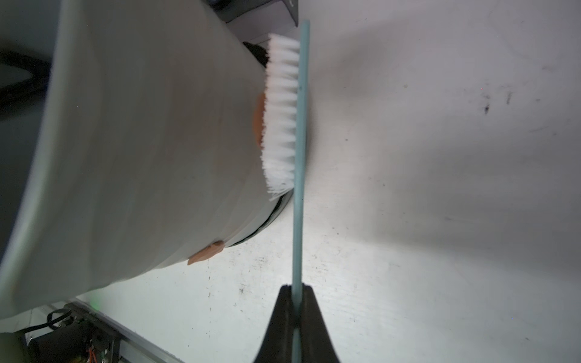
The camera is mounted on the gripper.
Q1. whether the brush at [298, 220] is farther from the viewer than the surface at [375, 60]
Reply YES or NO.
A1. NO.

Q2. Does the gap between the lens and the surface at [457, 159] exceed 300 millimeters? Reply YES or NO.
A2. NO.

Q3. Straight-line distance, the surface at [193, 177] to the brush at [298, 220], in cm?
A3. About 5.5 centimeters.

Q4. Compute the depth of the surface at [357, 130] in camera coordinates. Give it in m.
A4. About 0.190 meters.

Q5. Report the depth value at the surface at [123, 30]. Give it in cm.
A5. About 6.8 centimeters.

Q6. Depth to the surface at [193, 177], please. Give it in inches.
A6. About 3.9 inches.

